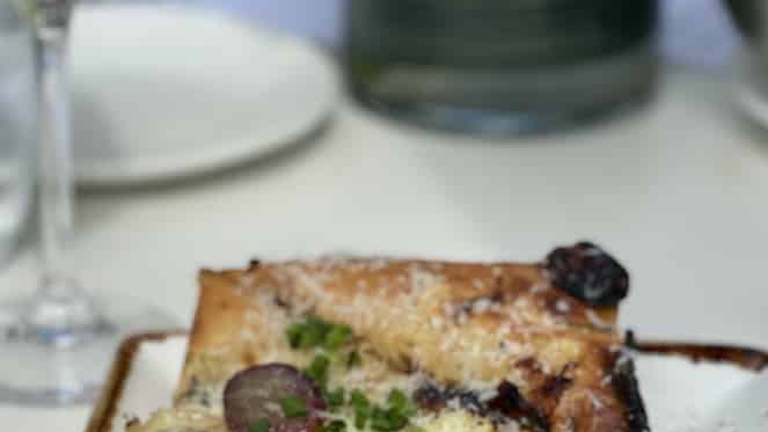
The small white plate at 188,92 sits 103 cm from the camera.
